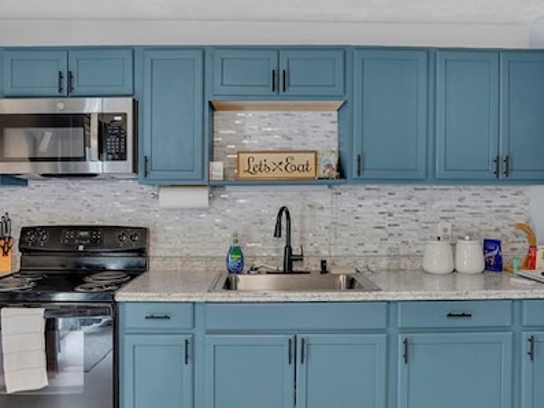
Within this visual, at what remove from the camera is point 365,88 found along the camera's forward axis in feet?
9.07

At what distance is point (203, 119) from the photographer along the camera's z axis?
8.97ft

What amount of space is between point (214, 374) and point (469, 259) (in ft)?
5.40

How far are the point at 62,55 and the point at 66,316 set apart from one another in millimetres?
1495

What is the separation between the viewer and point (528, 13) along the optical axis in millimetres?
2878

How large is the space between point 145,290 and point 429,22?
7.79 ft

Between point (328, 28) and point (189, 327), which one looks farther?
point (328, 28)

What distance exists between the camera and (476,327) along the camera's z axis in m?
2.44

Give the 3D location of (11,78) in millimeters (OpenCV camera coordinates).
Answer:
(-1514, -729, 2725)

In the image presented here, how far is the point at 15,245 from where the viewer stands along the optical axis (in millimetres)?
2997

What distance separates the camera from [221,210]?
3.05m

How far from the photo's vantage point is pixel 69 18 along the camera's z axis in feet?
9.70

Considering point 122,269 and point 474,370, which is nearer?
point 474,370

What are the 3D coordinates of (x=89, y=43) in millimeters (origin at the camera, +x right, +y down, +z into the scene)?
(-1163, -1027, 2994)

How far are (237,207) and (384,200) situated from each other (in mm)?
950

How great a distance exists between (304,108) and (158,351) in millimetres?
1651

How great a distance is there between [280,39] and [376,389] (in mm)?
2127

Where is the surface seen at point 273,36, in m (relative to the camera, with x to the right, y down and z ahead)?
(0.01, -1.07, 3.01)

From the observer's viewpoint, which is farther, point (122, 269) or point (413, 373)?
point (122, 269)

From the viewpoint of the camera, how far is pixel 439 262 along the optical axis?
2.89 meters

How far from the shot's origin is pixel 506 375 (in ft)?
8.05
